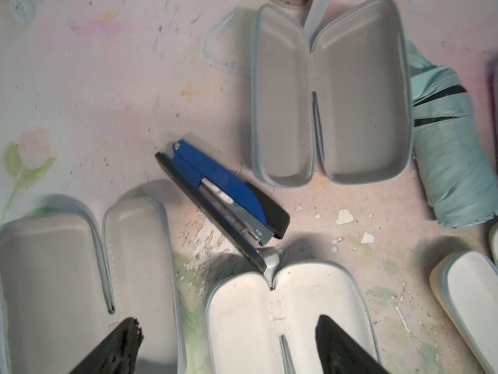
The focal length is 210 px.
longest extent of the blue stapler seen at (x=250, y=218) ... 139 mm
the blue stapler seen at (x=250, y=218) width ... 51 mm
